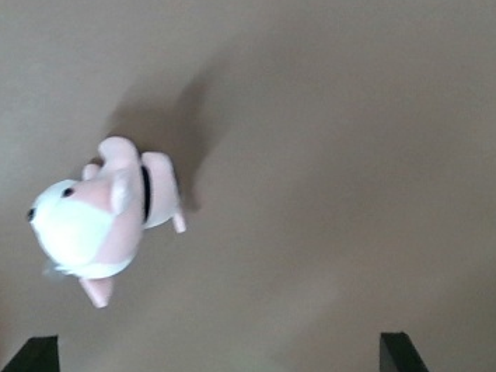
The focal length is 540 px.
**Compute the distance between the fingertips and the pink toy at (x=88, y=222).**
404 mm

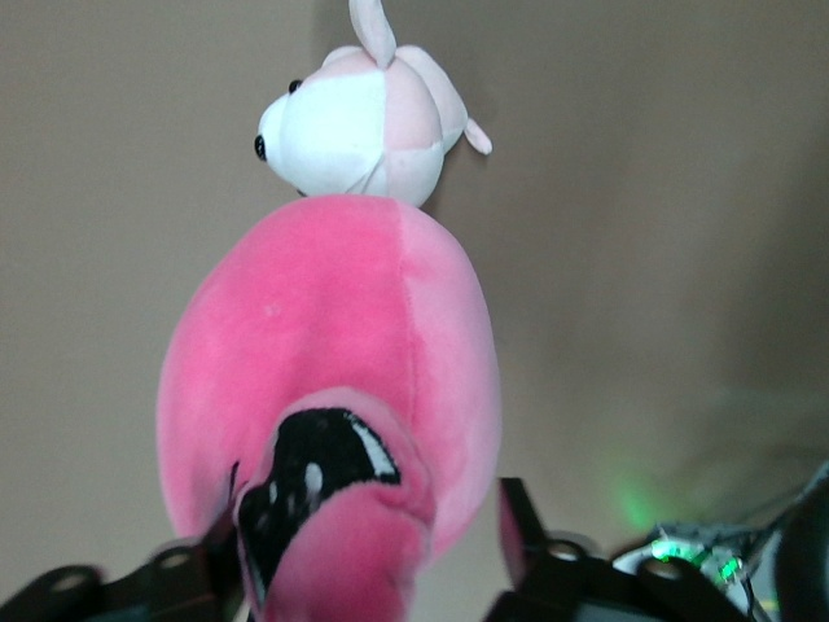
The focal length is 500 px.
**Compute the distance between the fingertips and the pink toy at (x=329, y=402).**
53 mm

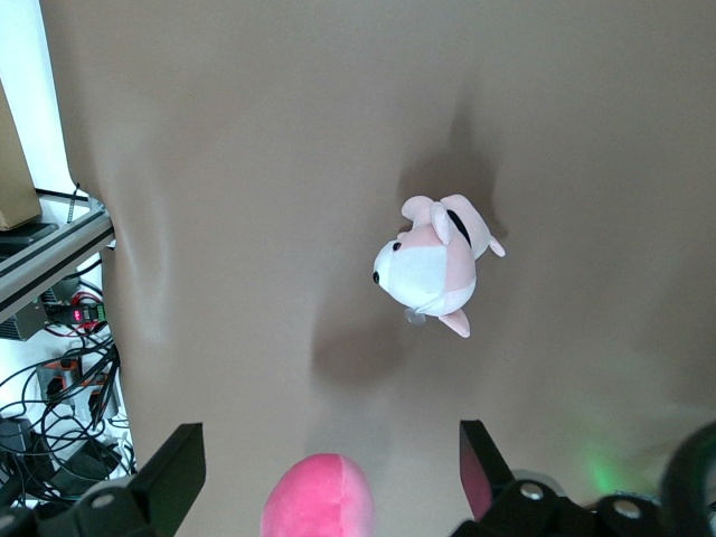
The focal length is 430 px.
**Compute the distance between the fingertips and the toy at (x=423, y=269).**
313 mm

